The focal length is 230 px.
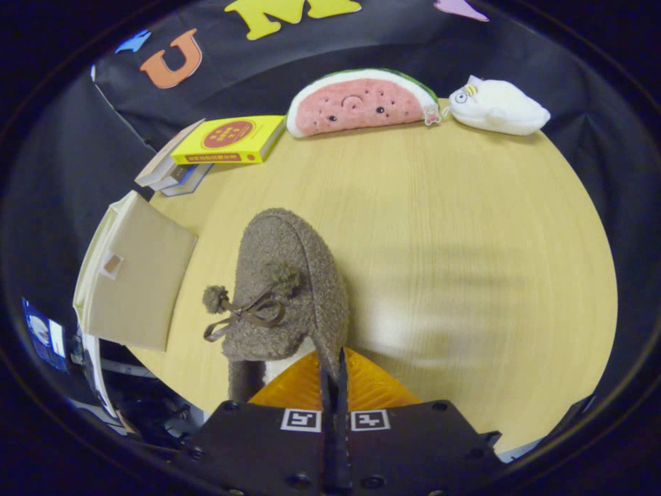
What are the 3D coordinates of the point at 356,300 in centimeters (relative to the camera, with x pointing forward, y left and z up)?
(23.3, -2.7, -6.3)

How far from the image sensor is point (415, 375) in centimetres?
17.2

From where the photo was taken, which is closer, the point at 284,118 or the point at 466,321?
the point at 466,321

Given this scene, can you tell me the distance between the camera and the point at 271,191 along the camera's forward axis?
0.377 metres

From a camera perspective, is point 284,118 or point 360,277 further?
point 284,118

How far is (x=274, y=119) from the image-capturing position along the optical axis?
0.468 meters

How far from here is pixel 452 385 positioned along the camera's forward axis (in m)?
0.153

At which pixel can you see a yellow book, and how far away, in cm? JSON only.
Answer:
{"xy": [233, 139], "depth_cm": 43.4}

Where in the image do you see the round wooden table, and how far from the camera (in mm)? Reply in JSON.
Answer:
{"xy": [461, 225], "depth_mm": 233}

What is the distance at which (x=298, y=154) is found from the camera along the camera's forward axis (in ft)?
1.348

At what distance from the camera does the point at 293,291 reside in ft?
0.446

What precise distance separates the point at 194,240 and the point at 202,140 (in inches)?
11.80

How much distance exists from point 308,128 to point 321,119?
0.040m

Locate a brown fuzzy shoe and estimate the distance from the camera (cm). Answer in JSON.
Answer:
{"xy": [287, 288], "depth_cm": 13.4}

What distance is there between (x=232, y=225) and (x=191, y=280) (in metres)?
0.134

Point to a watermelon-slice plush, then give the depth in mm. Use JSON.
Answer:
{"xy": [360, 103], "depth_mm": 318}

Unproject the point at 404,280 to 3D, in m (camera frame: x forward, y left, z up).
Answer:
(0.226, -0.077, -0.039)

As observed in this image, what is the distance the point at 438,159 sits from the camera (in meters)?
0.294

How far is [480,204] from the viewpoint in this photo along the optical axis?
0.236m

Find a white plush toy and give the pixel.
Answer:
(501, 106)

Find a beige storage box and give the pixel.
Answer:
[133,279]

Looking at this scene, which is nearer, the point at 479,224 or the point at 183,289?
the point at 479,224

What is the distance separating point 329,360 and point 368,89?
43.4cm
